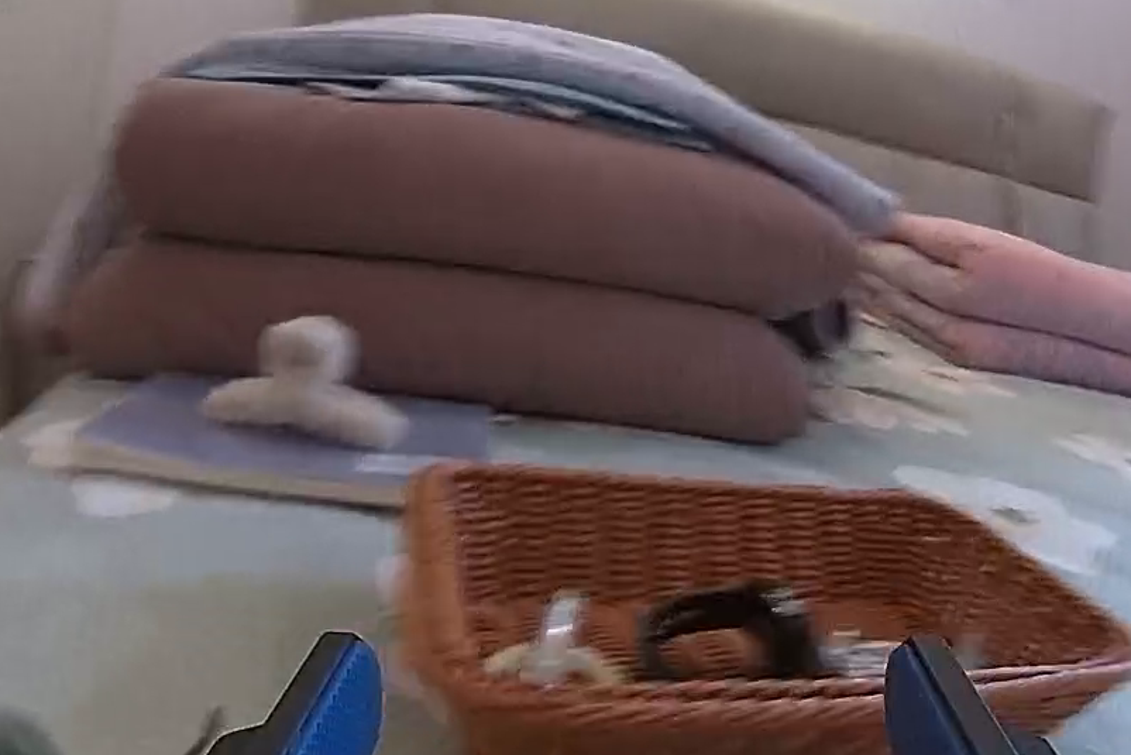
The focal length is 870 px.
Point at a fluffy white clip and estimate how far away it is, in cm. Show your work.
Location: (303, 388)
Edge pixels: (302, 434), (324, 315)
Apparent size = sqrt((324 - 302)^2 + (434 - 315)^2) = 121 px
Actual size ≈ 7.6 cm
Depth = focal length * actual size / apparent size = 870 * 7.6 / 121 = 54.6 cm
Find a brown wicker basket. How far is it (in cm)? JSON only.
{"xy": [1051, 620], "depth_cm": 35.7}
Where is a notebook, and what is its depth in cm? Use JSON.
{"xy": [263, 446], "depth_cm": 49.8}
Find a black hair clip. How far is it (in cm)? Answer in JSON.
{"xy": [726, 611], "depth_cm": 33.3}
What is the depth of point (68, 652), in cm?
28.6
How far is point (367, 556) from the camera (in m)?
0.421
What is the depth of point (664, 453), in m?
0.660
